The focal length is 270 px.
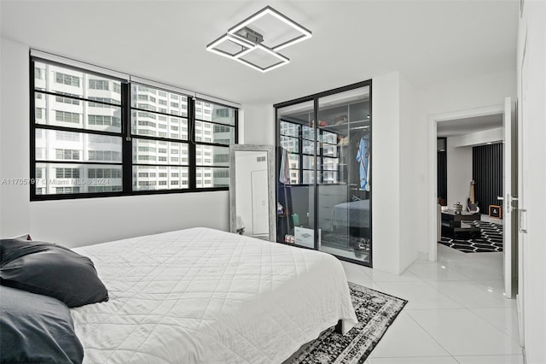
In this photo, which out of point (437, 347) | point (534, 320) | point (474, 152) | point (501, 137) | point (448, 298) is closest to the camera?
point (534, 320)

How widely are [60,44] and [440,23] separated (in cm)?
368

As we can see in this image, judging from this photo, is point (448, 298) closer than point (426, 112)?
Yes

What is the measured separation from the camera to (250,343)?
1.39 m

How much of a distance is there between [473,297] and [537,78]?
8.58ft

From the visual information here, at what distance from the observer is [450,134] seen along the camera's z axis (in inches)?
312

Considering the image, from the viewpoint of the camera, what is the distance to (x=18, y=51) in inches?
107

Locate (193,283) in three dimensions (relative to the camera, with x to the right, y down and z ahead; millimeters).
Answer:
(-496, 628, 1686)

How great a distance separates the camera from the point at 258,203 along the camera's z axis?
16.2 feet

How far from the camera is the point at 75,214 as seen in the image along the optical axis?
10.2 feet

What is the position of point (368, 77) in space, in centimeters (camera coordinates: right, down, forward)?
(133, -145, 375)

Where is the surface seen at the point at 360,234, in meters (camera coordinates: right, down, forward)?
(1.31, 0.79, 4.07)

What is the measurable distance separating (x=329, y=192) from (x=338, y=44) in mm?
2333

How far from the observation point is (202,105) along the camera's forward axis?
457 cm

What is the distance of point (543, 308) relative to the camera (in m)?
1.04

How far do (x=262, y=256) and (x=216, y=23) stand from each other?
6.86ft

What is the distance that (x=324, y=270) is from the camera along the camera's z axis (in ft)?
6.83

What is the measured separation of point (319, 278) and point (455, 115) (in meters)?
3.41

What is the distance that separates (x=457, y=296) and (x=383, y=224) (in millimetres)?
1148

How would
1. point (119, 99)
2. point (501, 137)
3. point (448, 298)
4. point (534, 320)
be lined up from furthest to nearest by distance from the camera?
point (501, 137) > point (119, 99) > point (448, 298) > point (534, 320)

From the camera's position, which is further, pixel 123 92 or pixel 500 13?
pixel 123 92

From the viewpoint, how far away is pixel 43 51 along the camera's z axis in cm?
290

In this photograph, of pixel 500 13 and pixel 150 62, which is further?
pixel 150 62
